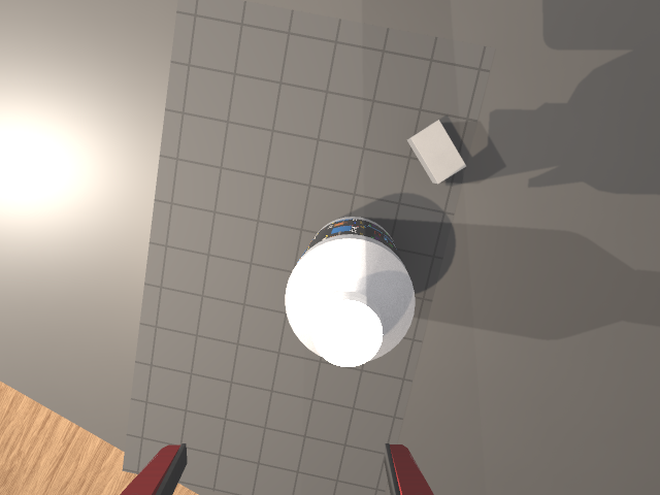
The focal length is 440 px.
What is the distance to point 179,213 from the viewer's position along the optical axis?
330mm

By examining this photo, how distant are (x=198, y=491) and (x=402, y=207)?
28.9cm

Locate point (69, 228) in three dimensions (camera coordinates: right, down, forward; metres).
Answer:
(-0.198, -0.015, 0.338)

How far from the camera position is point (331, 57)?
304 mm

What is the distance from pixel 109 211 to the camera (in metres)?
0.334

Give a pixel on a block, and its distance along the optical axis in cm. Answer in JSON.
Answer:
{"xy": [436, 153], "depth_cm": 28.8}

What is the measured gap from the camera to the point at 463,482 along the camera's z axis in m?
0.355

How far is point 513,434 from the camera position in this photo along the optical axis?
34.5 cm

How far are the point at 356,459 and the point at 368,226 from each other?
19.9cm

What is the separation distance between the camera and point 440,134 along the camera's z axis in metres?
0.285

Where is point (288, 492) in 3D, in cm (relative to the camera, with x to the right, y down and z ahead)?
(-3.4, 20.2, 36.7)

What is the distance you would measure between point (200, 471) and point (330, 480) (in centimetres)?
10.8

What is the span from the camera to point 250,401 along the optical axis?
35.4 centimetres

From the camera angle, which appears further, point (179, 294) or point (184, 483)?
point (184, 483)

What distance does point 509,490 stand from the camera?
0.353m

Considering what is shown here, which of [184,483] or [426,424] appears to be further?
[184,483]

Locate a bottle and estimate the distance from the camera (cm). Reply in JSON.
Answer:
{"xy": [350, 293], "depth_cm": 19.4}

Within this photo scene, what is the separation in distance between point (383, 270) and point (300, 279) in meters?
0.041

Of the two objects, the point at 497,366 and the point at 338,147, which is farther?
the point at 497,366
